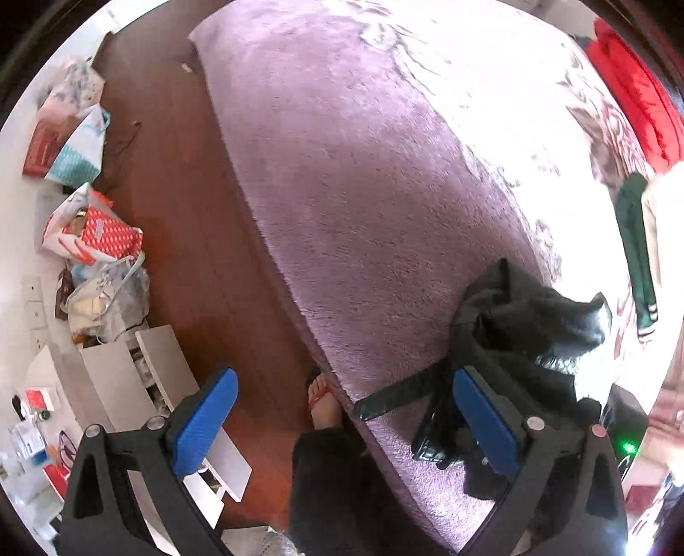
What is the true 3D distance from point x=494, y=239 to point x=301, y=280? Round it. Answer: About 0.24 m.
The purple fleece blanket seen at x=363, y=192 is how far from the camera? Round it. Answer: About 0.29 m.
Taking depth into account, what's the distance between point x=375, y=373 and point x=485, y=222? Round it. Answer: About 0.23 m.
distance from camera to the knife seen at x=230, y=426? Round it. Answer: I don't see any knife in this image.
